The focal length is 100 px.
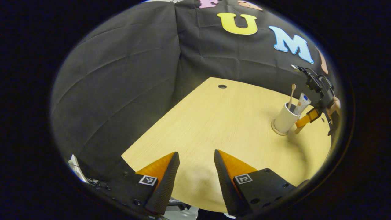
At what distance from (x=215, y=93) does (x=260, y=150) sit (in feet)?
1.421

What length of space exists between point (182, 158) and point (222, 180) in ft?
0.718

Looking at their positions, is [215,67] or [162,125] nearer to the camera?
[162,125]

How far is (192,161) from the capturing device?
0.258 metres

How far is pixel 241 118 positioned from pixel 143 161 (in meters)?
0.428

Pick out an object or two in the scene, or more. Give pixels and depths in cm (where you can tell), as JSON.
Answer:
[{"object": "white cup", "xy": [285, 119]}, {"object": "white toothpaste tube", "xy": [303, 103]}, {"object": "beige toothbrush", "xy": [291, 94]}, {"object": "round tan coaster", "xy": [275, 131], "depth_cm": 30.0}, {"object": "wooden table", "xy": [214, 122], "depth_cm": 38.6}]

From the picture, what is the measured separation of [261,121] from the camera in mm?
361

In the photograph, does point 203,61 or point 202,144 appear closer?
point 202,144

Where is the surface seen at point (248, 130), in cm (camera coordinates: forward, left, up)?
(33.4, -20.6, -8.7)

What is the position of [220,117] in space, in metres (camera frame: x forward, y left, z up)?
(0.404, -0.106, -0.034)

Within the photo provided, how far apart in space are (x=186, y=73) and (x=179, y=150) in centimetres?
94.8

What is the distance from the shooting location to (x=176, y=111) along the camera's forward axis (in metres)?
0.454

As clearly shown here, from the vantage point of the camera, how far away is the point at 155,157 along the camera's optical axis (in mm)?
263

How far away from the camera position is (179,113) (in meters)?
0.437

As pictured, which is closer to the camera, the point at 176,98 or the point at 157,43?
the point at 157,43

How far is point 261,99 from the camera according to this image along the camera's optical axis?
49.6 cm

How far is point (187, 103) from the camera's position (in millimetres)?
498

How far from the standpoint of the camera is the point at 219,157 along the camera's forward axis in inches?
4.63
